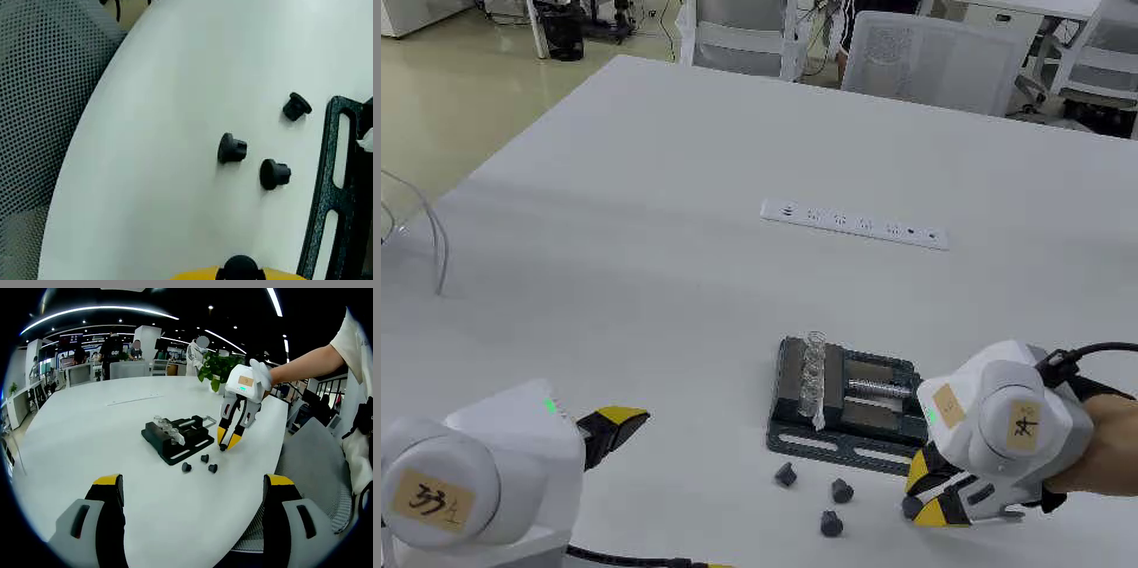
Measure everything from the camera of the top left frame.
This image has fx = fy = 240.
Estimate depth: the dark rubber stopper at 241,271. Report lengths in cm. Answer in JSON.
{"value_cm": 10.8}

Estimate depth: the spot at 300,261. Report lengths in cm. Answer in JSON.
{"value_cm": 11.8}

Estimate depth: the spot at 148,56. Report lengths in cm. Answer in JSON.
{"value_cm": 19.4}

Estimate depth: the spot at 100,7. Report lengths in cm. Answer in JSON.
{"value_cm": 19.4}

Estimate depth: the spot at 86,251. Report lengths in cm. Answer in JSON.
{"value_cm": 14.5}

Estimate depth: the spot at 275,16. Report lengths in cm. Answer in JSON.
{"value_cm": 19.2}

